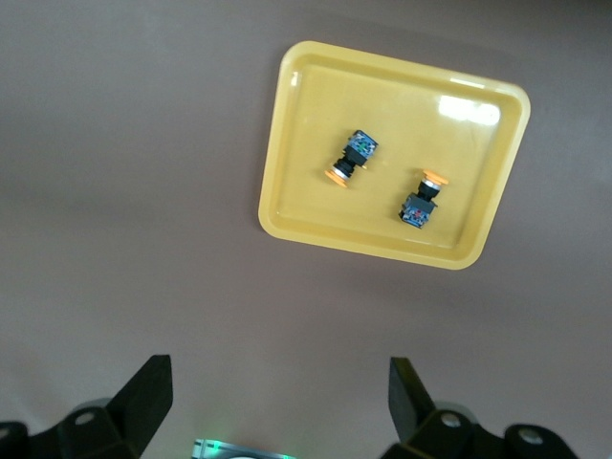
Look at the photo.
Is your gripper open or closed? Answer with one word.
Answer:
Open
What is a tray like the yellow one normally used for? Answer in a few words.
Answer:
Holding or carrying small items
Find the true width of the yellow tray seen at <287, 143>.
Answer:
about 0.333 metres
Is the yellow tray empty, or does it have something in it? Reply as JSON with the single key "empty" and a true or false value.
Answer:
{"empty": false}
